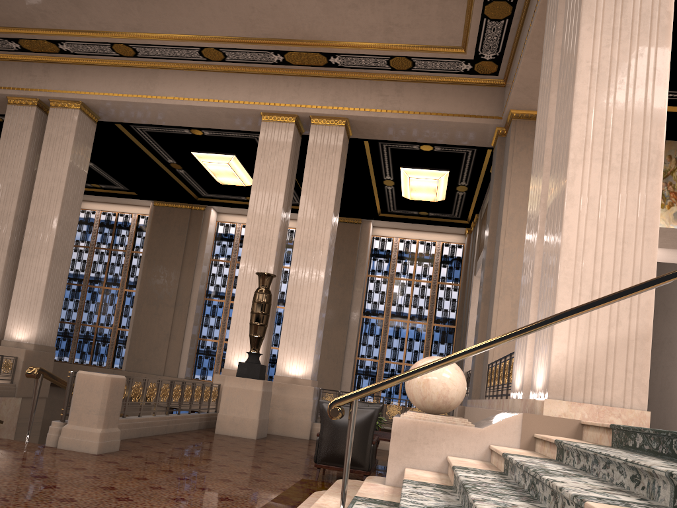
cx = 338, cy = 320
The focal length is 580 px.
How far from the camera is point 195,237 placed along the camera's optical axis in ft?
62.4

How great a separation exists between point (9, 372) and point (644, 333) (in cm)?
1147

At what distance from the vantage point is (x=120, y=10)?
35.2 ft

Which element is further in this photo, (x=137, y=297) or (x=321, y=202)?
(x=137, y=297)

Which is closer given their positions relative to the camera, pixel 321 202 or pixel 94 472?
pixel 94 472

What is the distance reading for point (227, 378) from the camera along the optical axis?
380 inches

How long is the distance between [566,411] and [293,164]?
9.11 m

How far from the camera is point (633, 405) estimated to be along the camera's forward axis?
4.24m

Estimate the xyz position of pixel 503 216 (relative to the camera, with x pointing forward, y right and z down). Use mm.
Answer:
(10319, 2922, -1846)

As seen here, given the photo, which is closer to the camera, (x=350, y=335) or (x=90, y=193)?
(x=350, y=335)

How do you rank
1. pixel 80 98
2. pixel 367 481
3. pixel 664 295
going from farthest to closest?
pixel 664 295, pixel 80 98, pixel 367 481

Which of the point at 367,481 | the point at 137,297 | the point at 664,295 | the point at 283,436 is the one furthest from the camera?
the point at 137,297

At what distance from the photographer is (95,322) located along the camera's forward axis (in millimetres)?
19727

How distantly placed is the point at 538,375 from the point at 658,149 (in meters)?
1.96

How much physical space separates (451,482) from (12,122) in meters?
13.0

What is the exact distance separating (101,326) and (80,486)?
16.5 metres

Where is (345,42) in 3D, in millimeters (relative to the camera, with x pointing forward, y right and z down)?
(10765, 128, -5140)

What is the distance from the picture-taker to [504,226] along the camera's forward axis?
10299 millimetres

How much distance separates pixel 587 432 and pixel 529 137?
25.3 ft

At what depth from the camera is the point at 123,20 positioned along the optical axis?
36.1 feet

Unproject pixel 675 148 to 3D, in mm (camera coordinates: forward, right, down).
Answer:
(10843, 6271, -3208)

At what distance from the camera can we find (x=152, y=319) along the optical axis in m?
18.8

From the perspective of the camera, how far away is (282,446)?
8.88 metres
